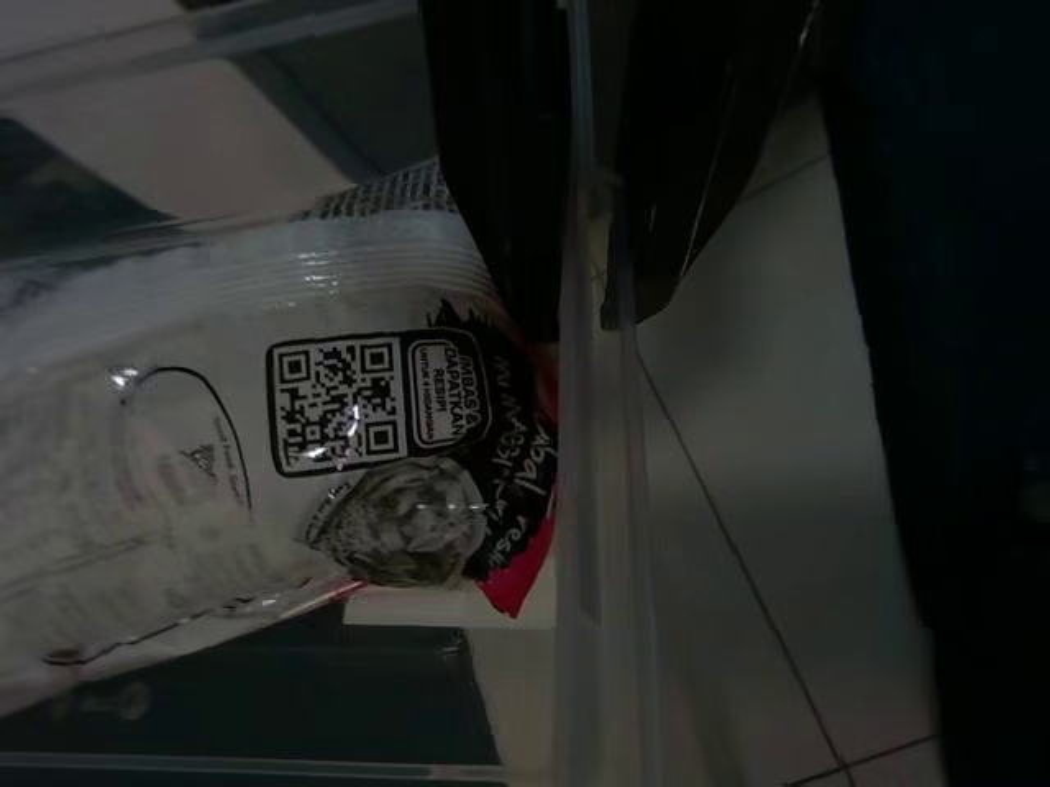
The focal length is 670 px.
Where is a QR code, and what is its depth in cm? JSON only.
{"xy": [337, 392], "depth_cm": 9.6}
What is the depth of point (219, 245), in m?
0.108
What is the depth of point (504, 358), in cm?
9.4
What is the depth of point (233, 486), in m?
0.100
